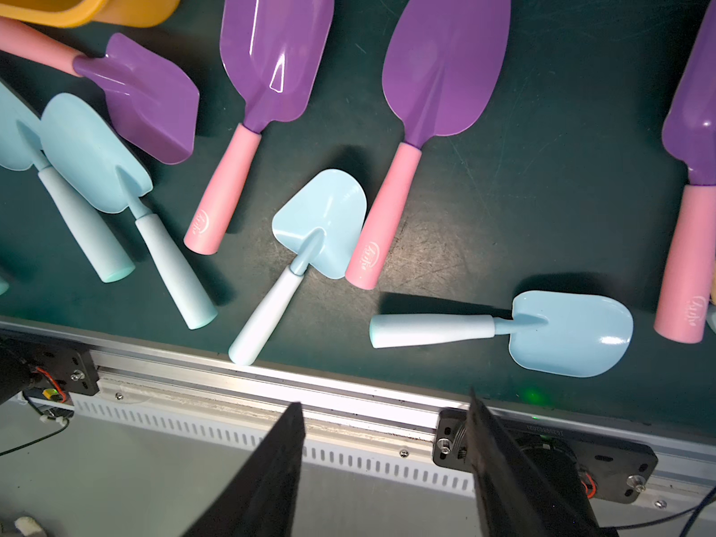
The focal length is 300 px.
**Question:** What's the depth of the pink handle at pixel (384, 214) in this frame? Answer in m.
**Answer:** 0.213

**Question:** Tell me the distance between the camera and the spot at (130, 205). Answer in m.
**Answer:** 0.273

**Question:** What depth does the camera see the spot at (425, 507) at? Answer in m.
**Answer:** 0.371

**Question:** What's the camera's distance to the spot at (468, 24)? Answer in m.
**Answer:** 0.171

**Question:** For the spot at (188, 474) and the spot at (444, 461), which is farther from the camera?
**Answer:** spot at (188, 474)

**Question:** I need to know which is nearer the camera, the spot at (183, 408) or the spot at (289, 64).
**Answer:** spot at (289, 64)

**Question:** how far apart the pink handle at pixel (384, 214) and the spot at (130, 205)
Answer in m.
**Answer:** 0.223

